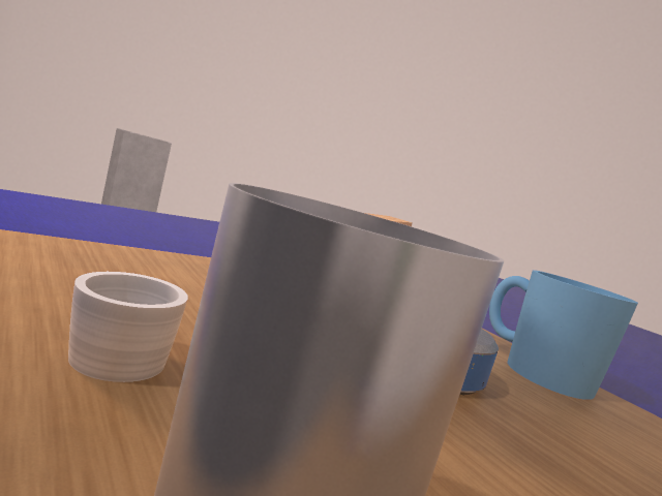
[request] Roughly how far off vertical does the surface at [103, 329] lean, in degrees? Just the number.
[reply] 5
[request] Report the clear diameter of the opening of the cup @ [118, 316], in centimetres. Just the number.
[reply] 4.1
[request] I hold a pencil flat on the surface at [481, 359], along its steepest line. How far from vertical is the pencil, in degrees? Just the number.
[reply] 1
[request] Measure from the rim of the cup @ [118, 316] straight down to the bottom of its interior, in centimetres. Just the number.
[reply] 3.0
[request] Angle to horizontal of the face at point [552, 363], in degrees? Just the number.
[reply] 86
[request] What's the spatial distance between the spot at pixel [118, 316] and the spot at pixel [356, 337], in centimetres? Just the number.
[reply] 14.2
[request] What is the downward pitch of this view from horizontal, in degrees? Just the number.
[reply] 8
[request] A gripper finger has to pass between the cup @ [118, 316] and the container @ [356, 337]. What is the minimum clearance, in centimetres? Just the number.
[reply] 6.6
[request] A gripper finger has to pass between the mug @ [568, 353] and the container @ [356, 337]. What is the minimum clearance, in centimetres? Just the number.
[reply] 25.0
